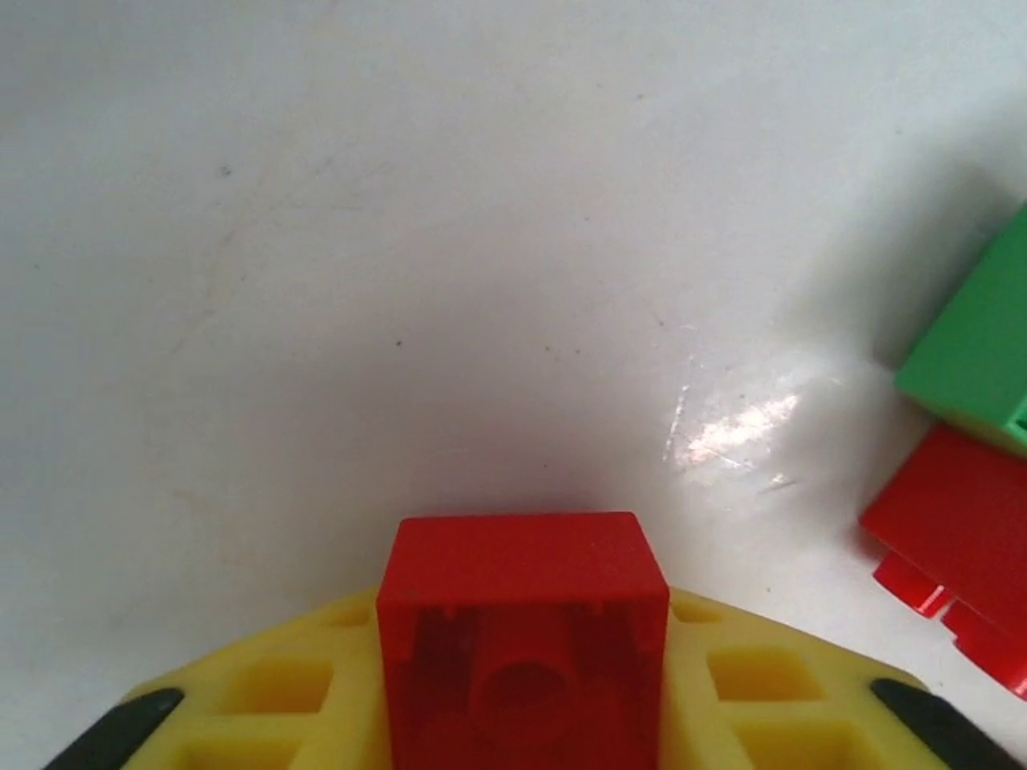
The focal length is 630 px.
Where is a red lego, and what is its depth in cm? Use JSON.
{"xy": [522, 624], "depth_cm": 6.3}
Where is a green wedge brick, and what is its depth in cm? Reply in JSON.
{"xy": [965, 369], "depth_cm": 7.7}
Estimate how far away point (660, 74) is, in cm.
7.7
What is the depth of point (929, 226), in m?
0.086
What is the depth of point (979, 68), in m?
0.081
